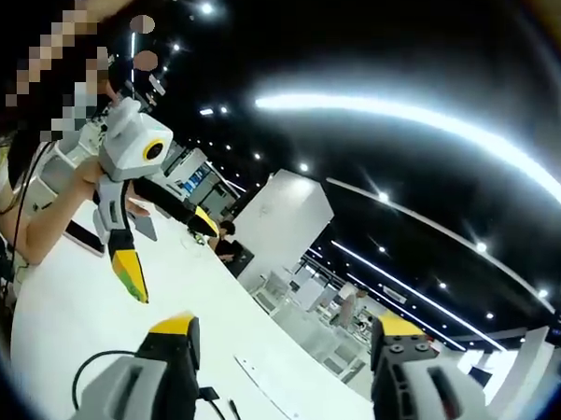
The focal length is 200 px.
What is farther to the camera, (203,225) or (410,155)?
(410,155)

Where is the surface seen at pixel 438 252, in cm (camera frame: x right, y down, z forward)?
(295.4, 73.8, 274.5)

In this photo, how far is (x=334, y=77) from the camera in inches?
72.59

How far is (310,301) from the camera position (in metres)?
2.329

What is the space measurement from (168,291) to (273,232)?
268.4 centimetres

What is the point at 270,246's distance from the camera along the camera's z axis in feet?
10.260

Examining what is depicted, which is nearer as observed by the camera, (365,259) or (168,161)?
(365,259)

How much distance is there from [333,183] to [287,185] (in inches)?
34.24

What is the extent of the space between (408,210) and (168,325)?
3.000m

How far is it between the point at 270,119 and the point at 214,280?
3.052 m

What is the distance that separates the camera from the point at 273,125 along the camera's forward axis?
3352 millimetres

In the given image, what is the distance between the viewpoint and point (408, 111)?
1.380 metres

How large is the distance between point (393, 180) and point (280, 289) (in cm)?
226.3

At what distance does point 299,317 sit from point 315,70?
2544mm

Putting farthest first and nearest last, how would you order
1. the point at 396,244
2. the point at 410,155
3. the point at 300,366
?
1. the point at 396,244
2. the point at 410,155
3. the point at 300,366

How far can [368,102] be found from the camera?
5.340ft

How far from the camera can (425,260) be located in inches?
124.24

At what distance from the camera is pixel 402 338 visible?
68mm

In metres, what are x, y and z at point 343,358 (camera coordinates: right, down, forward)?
(0.716, 1.694, 1.692)

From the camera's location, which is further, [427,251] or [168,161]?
[168,161]

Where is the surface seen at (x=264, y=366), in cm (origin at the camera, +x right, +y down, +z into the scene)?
(-5.7, 52.4, 50.7)

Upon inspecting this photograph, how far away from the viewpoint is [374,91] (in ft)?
5.454

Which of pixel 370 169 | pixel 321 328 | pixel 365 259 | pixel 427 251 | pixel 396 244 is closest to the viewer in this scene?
pixel 321 328
